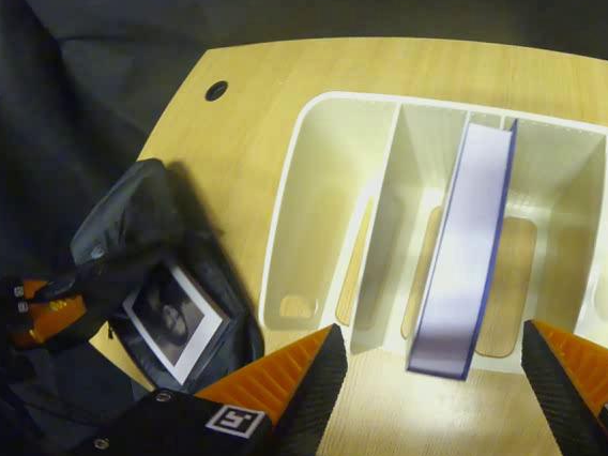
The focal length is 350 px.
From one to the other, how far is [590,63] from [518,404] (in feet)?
1.782

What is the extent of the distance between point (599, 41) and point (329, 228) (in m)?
0.445

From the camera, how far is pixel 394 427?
333mm

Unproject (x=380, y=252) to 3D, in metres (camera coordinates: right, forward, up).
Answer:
(0.066, 0.295, -0.024)

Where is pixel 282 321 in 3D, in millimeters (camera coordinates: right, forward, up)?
(-27, 338, -106)

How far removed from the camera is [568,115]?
12.92 inches

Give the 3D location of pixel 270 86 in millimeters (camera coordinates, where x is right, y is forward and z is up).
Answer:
(-78, 586, 287)

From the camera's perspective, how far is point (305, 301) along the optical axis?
38.7cm

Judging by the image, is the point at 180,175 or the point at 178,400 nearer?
the point at 178,400

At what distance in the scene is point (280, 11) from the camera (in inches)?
18.53

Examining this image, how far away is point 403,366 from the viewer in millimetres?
348

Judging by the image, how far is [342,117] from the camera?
0.974ft

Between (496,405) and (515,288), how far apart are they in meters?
0.156

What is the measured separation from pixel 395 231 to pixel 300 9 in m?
0.427

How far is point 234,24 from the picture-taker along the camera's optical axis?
54.7 centimetres

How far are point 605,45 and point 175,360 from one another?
2.562ft

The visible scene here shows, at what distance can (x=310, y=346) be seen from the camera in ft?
0.454

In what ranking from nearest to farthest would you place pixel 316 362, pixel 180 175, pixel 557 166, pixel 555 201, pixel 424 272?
pixel 316 362 < pixel 557 166 < pixel 555 201 < pixel 424 272 < pixel 180 175

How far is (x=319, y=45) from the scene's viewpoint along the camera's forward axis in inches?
22.21

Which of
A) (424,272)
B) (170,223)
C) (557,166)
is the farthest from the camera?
(170,223)

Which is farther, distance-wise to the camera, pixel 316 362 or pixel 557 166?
pixel 557 166

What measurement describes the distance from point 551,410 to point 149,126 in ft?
2.950

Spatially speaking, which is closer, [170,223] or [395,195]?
[395,195]
